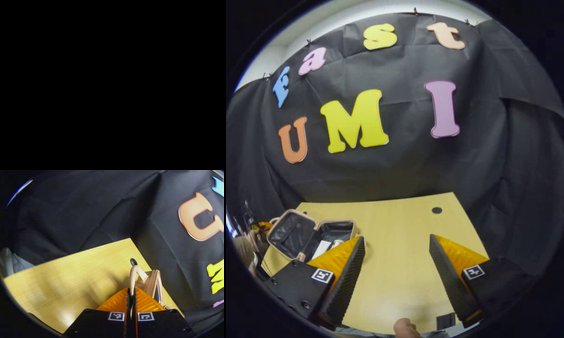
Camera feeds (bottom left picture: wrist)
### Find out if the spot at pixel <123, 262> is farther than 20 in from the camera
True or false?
false

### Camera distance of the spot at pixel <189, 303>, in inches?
~15.5 in

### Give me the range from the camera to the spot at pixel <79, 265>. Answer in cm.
~23.3 cm

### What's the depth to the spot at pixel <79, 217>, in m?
~0.452 m

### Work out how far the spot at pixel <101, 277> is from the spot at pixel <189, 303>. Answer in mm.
~730 mm

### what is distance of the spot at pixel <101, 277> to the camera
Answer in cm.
~25.6 cm

